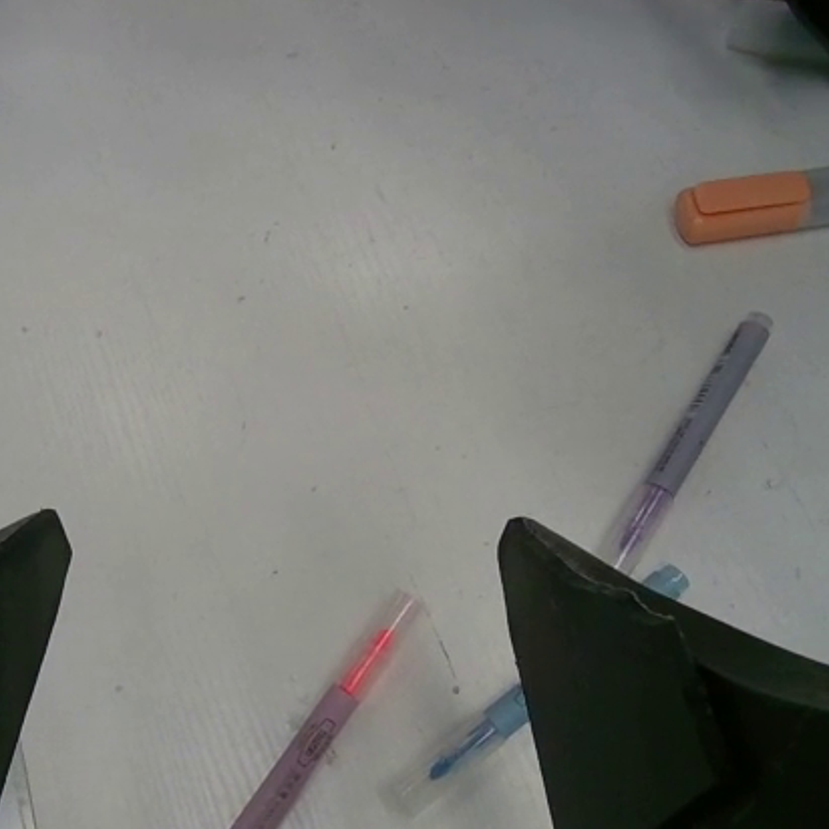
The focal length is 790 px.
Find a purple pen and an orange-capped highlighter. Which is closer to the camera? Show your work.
Purple pen: pixel (280, 789), depth ≈ 25.7 cm
Orange-capped highlighter: pixel (723, 210), depth ≈ 30.1 cm
Comparison: 25.7 < 30.1
Closer: purple pen
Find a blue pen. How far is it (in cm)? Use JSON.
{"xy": [477, 737], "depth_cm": 25.5}
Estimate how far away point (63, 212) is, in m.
0.384
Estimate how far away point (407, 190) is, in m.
0.351
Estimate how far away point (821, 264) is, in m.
0.301
